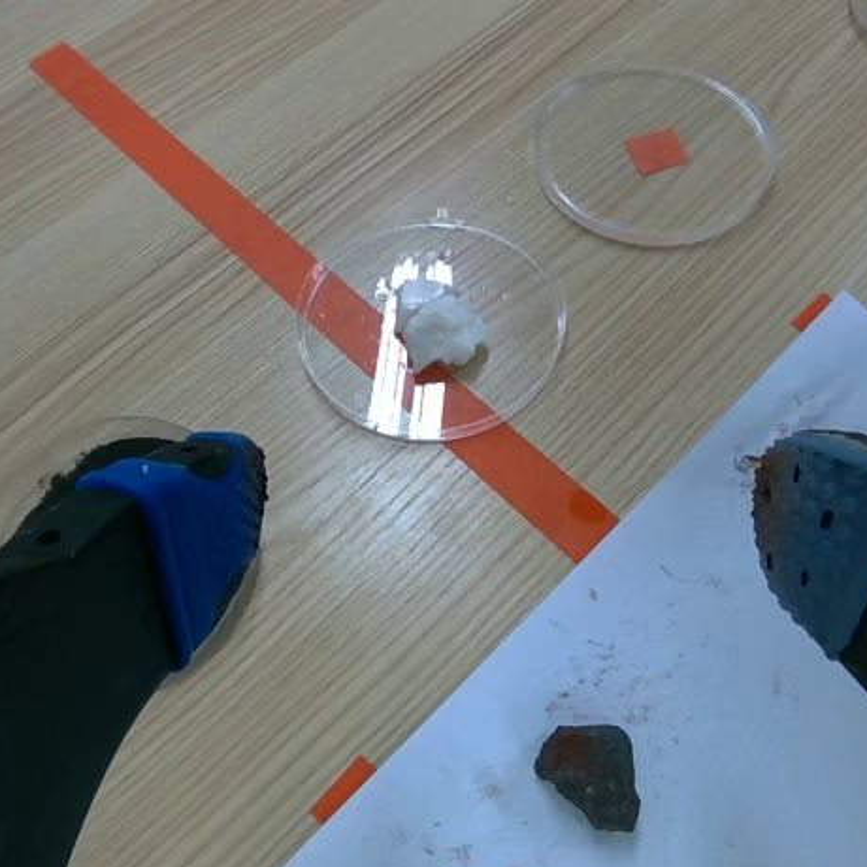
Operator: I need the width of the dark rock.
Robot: 2.3 cm
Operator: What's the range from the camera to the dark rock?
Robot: 18.3 cm
